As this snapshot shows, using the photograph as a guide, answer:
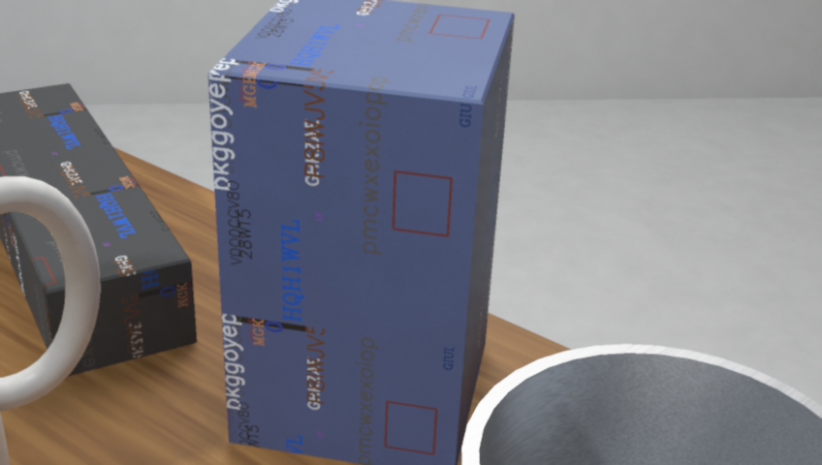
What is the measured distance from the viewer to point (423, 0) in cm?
260.0

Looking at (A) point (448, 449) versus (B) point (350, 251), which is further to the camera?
(A) point (448, 449)

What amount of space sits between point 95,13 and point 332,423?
7.766ft

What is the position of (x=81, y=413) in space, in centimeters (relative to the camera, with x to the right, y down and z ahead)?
(-10.8, 6.0, 35.9)

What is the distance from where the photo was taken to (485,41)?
0.314m

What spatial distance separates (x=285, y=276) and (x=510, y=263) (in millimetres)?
1769

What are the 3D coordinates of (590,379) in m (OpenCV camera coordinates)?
(0.039, 0.032, 0.235)

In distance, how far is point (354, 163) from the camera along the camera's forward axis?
0.291 m

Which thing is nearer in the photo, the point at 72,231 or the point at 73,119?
the point at 72,231

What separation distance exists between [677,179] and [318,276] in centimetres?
218.4

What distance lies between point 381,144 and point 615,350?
8.8 cm

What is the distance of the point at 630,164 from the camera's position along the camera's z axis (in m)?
2.462

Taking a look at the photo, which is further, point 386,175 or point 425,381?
point 425,381

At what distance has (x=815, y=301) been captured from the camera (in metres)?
1.991

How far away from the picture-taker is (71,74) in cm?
258.9

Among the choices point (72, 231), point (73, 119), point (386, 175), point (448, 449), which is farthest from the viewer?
point (73, 119)

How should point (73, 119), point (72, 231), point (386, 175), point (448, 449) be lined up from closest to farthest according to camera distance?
point (386, 175)
point (72, 231)
point (448, 449)
point (73, 119)

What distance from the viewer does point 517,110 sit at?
2.700 metres

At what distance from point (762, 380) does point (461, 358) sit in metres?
0.106

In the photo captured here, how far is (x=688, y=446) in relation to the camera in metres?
0.243

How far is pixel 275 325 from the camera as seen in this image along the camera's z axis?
0.322m

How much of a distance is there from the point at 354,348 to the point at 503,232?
6.104 ft

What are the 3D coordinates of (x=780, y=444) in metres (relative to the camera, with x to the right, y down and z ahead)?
(0.077, 0.044, 0.228)
